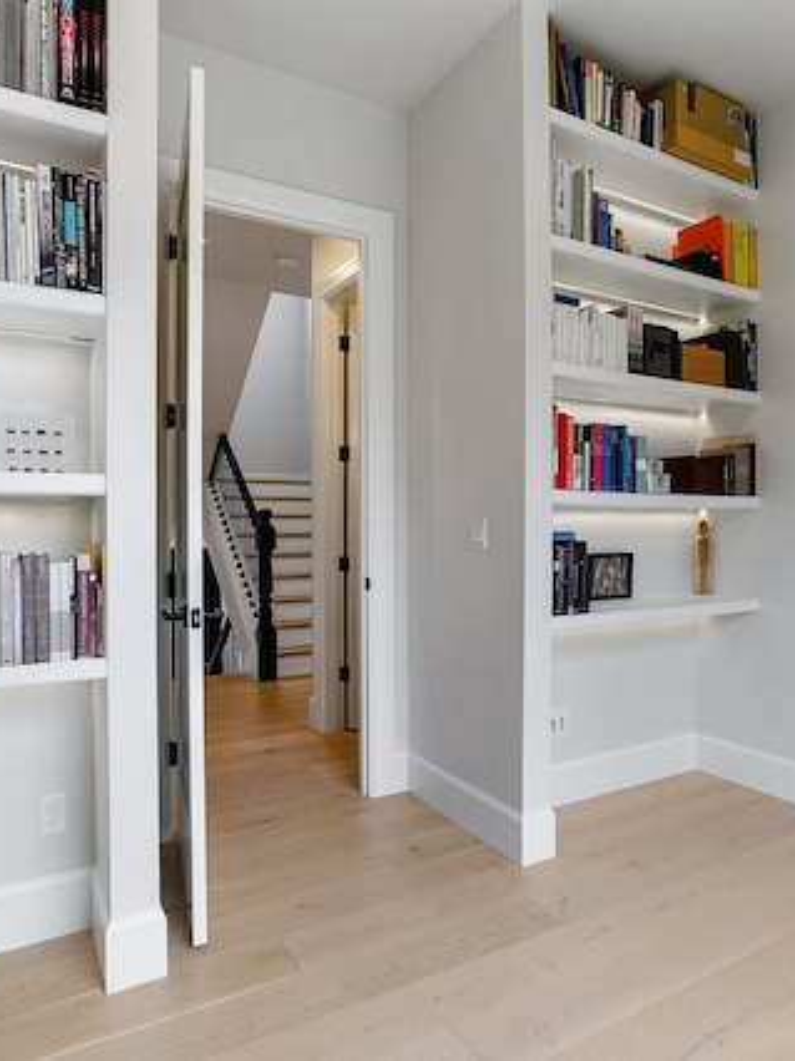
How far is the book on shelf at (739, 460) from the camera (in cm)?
340.3
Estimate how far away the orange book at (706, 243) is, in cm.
334.6
